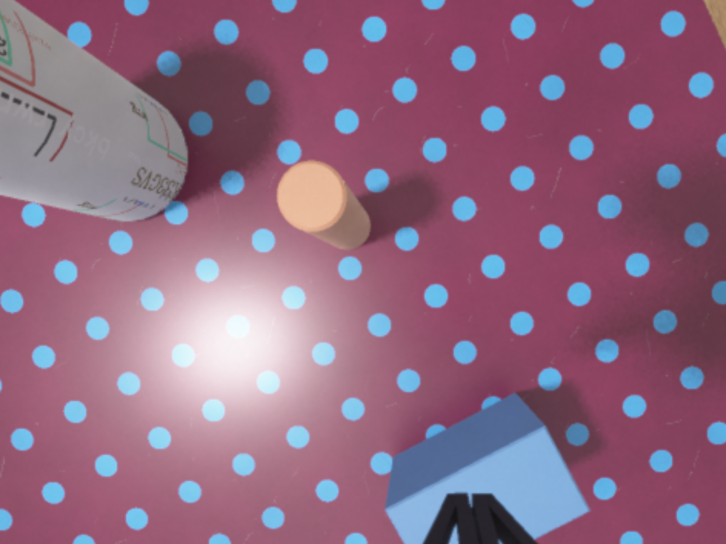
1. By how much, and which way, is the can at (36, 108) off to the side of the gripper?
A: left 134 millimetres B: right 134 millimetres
A
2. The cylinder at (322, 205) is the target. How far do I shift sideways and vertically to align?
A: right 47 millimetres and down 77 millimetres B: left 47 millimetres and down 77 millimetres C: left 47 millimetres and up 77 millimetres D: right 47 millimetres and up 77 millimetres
C
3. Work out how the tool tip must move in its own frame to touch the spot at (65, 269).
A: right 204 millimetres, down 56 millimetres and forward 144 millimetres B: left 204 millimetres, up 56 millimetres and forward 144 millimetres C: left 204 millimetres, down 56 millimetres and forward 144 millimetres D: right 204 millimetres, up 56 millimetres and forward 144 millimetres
B
